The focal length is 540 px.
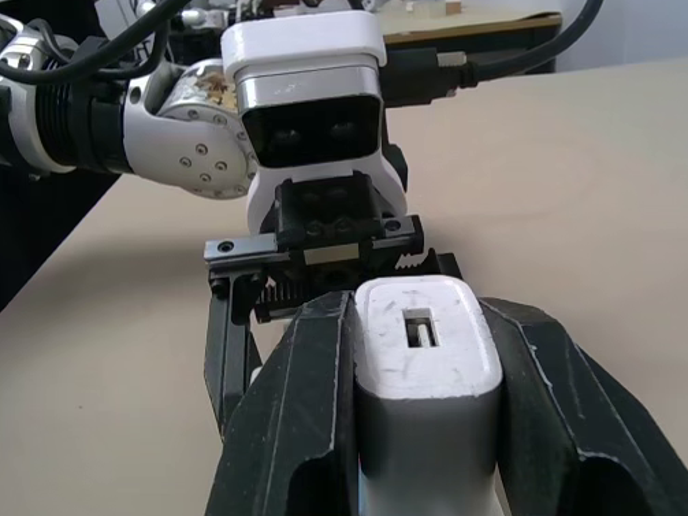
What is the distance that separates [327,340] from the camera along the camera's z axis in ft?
0.25

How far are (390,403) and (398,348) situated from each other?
10 mm

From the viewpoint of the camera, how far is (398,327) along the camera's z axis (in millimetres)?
86

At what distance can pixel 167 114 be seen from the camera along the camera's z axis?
261 millimetres

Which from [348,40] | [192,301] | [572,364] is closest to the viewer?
[572,364]

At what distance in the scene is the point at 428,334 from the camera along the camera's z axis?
8.8cm

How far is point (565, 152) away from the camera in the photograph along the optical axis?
16.91 inches

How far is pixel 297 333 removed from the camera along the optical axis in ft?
0.26

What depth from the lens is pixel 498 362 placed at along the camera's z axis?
0.08 meters

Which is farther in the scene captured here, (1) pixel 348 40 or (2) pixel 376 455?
(1) pixel 348 40

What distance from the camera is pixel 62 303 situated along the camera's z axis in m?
0.31

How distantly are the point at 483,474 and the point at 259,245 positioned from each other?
0.12 meters

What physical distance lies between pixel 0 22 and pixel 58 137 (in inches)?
2.62

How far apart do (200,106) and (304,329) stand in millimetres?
202

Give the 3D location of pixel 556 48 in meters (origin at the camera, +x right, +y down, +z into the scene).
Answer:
(0.073, -0.072, 0.182)

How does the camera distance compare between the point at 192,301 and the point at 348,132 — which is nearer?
the point at 348,132

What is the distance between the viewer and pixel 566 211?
0.33m

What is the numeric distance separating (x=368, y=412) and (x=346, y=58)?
10.8 centimetres

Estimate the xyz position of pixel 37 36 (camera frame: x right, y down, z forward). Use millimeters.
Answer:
(-150, -109, 271)

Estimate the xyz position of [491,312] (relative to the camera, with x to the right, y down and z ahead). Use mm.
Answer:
(25, 9, 89)

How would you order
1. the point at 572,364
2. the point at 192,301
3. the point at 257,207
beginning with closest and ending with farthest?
the point at 572,364 → the point at 257,207 → the point at 192,301

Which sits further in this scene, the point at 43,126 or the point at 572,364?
the point at 43,126

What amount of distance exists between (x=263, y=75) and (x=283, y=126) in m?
0.02
